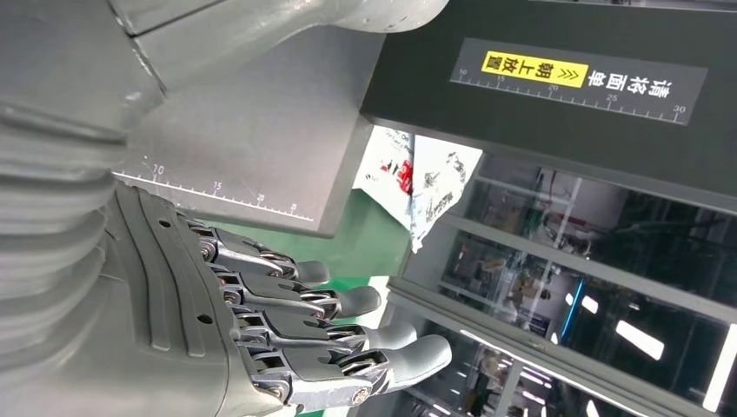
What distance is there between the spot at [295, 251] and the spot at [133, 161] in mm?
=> Roughly 249 millimeters.
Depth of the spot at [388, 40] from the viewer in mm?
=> Roughly 398 millimeters.
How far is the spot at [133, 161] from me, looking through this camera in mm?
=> Roughly 221 millimeters.
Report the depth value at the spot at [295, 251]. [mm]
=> Roughly 452 millimeters.
